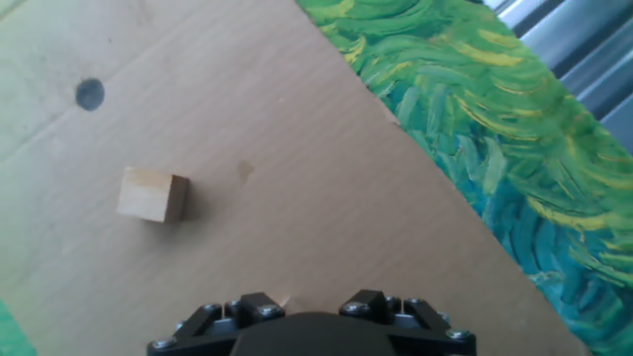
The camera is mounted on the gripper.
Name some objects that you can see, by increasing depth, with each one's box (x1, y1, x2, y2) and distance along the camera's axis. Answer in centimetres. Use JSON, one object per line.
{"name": "wooden cube", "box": [117, 167, 189, 222], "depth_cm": 27.7}
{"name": "brown cardboard sheet", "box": [0, 0, 583, 356], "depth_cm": 30.5}
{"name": "green painted canvas", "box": [297, 0, 633, 356], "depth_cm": 30.7}
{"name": "metal radiator", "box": [485, 0, 633, 153], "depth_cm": 31.7}

